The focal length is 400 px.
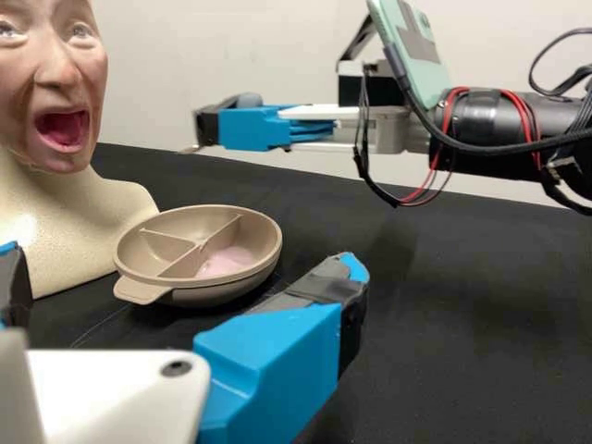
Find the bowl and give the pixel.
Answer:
(200, 251)

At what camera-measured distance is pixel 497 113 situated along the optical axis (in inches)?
9.74

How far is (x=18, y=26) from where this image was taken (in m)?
0.26

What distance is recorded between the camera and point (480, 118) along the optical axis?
250 mm

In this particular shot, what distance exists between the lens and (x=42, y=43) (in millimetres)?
266

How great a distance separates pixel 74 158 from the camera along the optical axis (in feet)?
1.04

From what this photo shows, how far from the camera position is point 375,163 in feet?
2.14

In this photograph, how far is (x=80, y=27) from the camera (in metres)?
0.29
